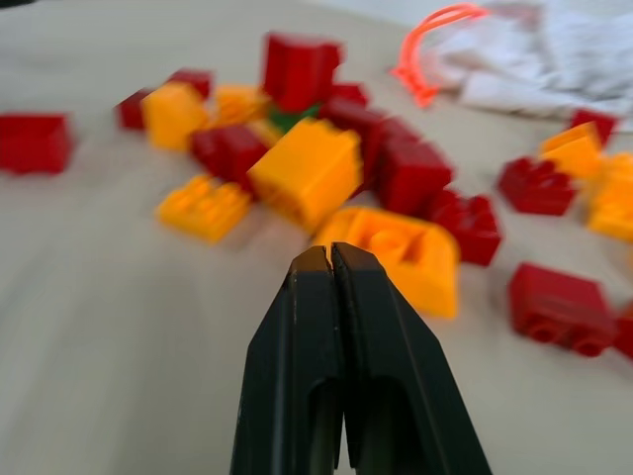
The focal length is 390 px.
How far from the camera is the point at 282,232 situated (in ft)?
0.61

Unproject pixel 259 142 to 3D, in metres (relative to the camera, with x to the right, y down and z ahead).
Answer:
(-0.025, -0.044, 0.187)

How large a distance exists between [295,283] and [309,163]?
10.6 centimetres

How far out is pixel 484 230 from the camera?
0.564ft

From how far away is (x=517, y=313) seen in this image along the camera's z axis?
154mm

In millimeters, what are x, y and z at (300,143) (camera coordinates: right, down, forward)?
(-5, -41, 176)

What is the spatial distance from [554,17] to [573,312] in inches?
14.57

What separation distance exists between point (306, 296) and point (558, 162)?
26.2 cm

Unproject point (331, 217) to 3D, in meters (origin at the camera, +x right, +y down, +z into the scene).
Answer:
(0.009, -0.008, 0.172)

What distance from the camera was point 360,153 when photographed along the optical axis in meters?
0.20

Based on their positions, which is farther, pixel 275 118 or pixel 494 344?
pixel 275 118

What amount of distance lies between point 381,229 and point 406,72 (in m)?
0.27

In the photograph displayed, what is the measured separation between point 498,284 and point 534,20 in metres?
0.34

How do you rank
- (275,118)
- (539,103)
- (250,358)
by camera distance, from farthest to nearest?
(539,103) > (275,118) > (250,358)

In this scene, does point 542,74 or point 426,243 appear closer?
point 426,243

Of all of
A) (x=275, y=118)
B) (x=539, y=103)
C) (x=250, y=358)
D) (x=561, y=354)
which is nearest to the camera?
(x=250, y=358)

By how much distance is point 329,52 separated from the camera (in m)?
0.20

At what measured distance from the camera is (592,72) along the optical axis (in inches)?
14.58

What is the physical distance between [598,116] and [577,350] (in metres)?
0.23

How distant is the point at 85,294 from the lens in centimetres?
14.3

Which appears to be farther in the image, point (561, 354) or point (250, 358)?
point (561, 354)

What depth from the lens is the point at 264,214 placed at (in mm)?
193

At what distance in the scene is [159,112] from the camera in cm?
21.6
